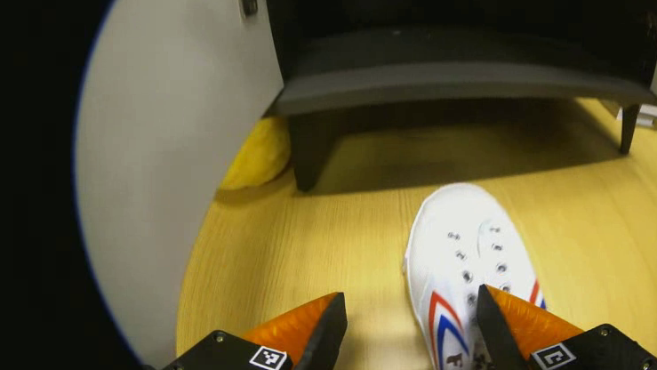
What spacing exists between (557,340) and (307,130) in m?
0.240

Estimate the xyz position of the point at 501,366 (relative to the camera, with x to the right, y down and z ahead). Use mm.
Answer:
(58, 84, 73)

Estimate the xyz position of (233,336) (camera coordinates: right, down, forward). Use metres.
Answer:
(-0.042, 0.066, 0.091)

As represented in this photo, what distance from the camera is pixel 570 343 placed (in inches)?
2.10

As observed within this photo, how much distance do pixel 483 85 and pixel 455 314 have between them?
0.546 ft

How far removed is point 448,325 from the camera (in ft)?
0.414

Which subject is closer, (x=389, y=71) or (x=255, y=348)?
(x=255, y=348)

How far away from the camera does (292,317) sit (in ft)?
0.399

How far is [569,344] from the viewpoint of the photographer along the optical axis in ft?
0.174

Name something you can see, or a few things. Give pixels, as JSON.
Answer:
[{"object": "wooden floor", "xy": [287, 265]}]

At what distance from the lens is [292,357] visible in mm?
90

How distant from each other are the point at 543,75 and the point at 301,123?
0.675ft

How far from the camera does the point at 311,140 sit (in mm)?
254

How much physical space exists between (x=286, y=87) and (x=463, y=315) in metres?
0.207

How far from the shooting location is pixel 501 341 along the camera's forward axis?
8.1cm

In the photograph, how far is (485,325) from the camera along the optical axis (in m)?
0.108

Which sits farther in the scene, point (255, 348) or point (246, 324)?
point (246, 324)

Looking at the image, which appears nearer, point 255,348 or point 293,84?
point 255,348
